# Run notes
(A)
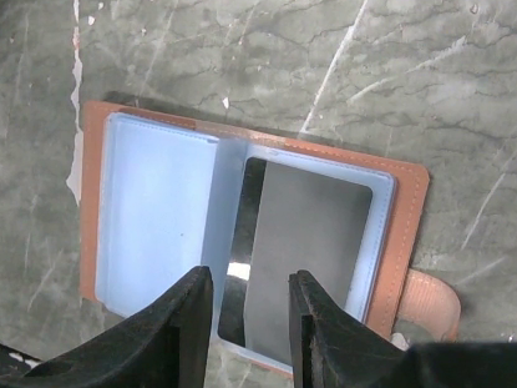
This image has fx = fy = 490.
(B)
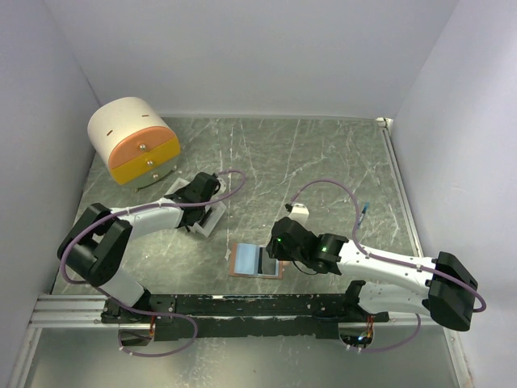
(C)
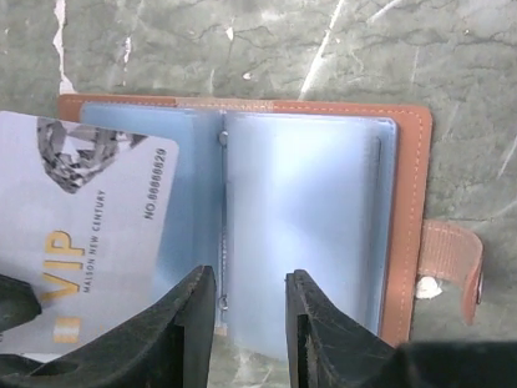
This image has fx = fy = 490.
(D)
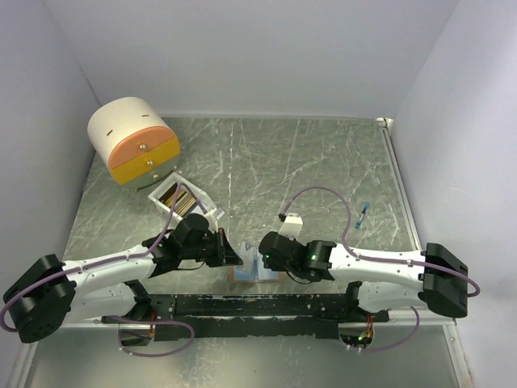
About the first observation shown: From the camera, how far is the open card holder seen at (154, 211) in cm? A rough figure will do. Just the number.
22
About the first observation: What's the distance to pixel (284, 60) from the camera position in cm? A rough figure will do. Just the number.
20
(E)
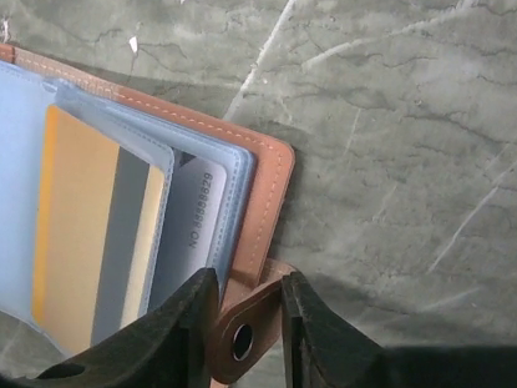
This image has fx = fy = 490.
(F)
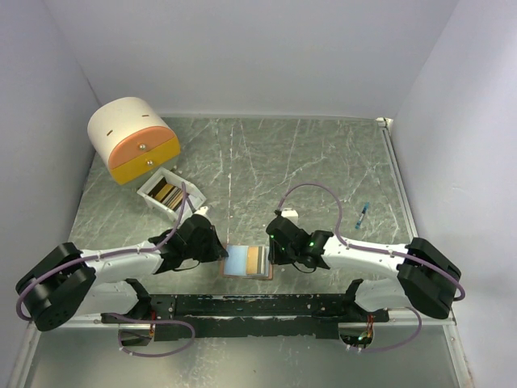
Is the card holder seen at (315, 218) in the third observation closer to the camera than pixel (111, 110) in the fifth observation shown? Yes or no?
No.
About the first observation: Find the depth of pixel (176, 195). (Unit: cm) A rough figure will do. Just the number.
21
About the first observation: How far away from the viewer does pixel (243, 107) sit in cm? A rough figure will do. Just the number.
21
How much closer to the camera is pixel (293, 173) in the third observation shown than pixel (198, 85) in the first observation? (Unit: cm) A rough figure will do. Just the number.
3
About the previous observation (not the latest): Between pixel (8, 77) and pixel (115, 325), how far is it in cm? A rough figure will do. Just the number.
9
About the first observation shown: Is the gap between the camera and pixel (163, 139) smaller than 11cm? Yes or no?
No.
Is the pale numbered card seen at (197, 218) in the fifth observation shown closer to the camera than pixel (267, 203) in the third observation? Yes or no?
Yes.
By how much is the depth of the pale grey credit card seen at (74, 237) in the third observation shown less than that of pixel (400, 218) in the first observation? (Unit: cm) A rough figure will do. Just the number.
3
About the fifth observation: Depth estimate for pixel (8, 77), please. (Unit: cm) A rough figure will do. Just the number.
17
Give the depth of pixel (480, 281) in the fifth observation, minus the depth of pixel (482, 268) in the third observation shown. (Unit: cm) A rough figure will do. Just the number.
-3
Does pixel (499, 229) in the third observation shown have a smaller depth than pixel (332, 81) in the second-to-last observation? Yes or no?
No.
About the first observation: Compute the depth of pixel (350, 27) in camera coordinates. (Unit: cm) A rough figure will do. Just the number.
19
